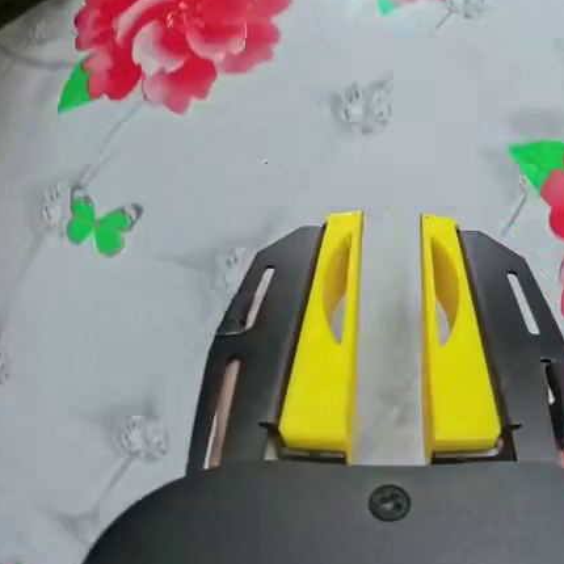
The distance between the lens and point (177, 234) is 0.21 m.
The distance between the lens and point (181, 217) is 0.21 m.
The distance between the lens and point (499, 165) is 0.19 m.
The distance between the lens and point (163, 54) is 0.20 m.
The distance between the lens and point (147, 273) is 0.21 m.
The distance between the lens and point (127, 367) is 0.22 m.
